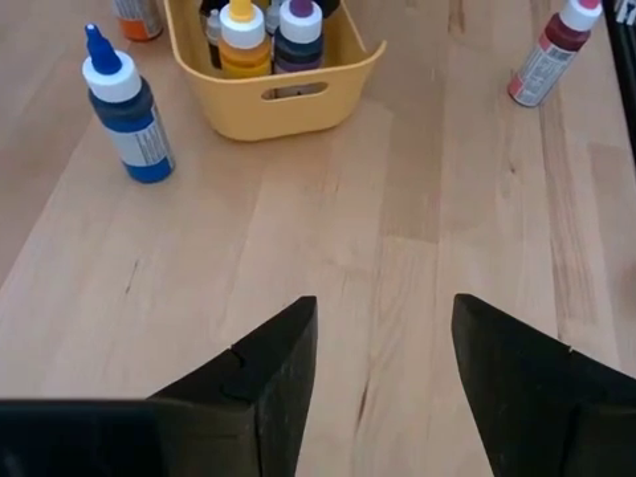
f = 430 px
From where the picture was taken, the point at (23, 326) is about 27.6 cm away.
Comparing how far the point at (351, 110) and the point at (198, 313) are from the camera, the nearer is the point at (198, 313).
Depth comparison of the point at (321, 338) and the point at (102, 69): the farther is the point at (321, 338).
